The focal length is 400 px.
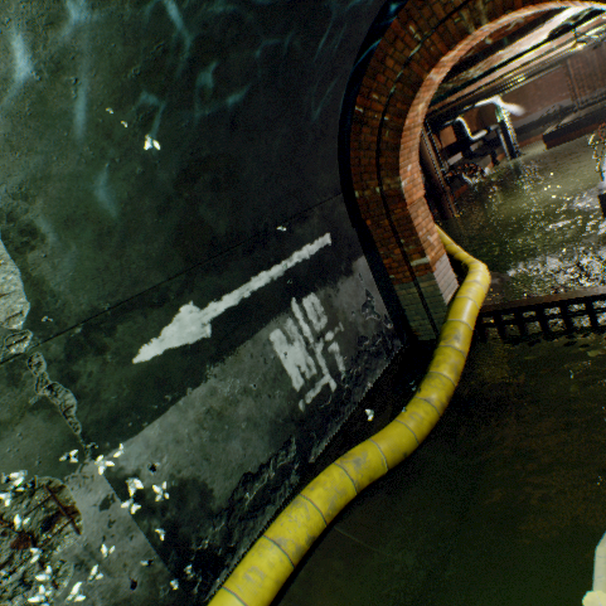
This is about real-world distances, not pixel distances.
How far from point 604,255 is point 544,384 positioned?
57.4 ft

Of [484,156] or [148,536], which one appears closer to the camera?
[148,536]

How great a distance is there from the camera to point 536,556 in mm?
3229

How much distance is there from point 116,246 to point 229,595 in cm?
288

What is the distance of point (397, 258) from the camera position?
599 cm

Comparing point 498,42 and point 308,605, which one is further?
point 498,42

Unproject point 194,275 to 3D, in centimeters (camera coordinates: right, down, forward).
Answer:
(-99, -26, 381)

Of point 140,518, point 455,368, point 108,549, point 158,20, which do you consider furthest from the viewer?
point 455,368

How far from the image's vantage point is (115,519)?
3134 millimetres

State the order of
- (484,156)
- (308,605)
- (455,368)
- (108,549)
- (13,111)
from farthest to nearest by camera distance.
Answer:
(484,156)
(455,368)
(308,605)
(13,111)
(108,549)

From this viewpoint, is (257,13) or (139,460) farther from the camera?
(139,460)

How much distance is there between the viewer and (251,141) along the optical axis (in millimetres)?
3977

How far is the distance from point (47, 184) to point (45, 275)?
2.00 feet

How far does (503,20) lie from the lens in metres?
4.29

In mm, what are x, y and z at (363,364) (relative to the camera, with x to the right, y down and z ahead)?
(845, 843, 5515)

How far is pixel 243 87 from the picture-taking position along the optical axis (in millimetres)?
3506

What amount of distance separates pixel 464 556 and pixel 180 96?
14.7 ft

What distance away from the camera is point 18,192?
8.32 ft

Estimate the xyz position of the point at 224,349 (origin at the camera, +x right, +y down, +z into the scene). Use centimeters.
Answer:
(-75, 45, 401)

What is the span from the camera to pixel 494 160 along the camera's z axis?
3640 cm

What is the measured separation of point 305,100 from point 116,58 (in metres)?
2.28

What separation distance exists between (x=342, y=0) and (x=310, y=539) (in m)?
4.90

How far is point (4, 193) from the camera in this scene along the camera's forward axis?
2.48 m
